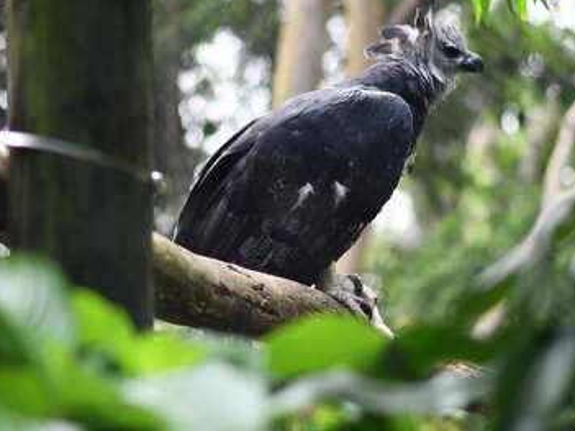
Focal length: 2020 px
Operator: What is the distance between the camera and the black bird? Measure in metres.
Robot: It's about 3.66 m away.
